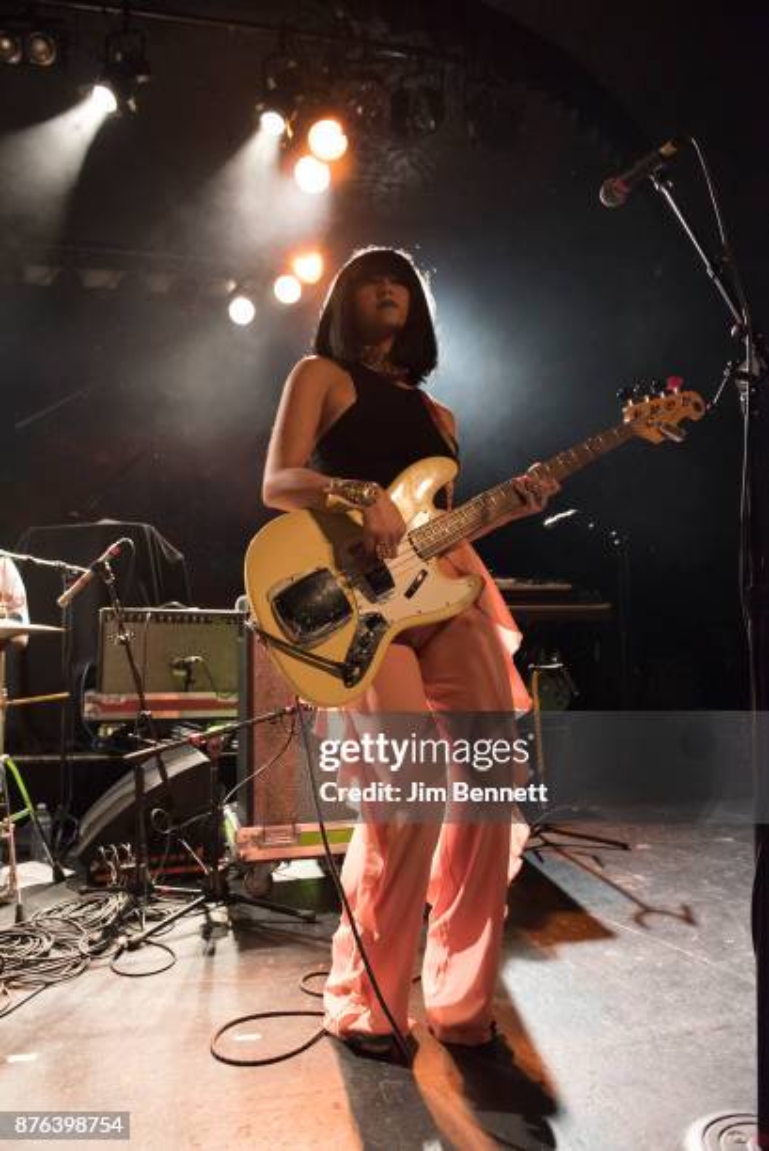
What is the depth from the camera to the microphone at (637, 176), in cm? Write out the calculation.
Opposite edges: (601, 204), (677, 141)
Actual size across the view ~ 27.1 cm
Size in pixels = sqrt((677 - 601)**2 + (204 - 141)**2) = 99 px
Focal length ~ 720 px
Depth = focal length * actual size / size in pixels = 720 * 27.1 / 99 = 197.1 cm
